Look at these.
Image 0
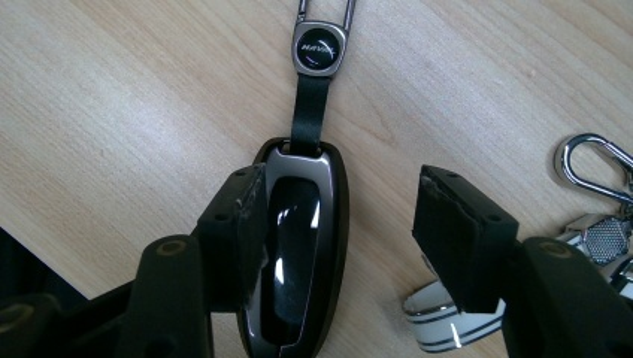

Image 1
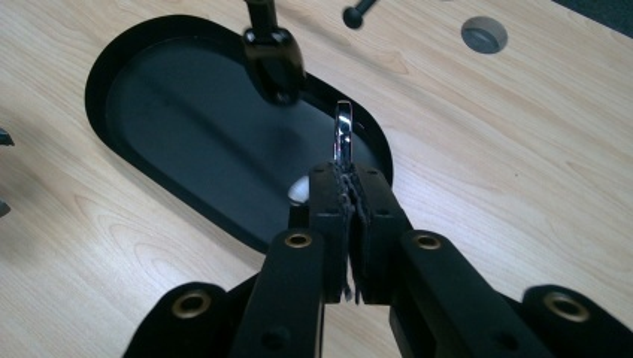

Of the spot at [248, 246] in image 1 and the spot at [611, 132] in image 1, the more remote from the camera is the spot at [611, 132] in image 1.
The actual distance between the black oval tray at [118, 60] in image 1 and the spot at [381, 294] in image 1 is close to 0.348 m.
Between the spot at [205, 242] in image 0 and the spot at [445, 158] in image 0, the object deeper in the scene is the spot at [445, 158] in image 0.
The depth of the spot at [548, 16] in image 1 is 0.353 m.
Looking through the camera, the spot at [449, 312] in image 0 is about 0.114 m away.
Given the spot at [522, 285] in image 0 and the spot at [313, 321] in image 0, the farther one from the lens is the spot at [313, 321] in image 0.
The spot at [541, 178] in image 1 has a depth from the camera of 0.299 m.
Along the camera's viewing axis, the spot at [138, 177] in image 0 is 0.132 m out.
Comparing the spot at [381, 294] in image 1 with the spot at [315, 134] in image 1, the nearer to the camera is the spot at [381, 294] in image 1.
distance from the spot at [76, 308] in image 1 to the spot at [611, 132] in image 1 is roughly 0.511 m
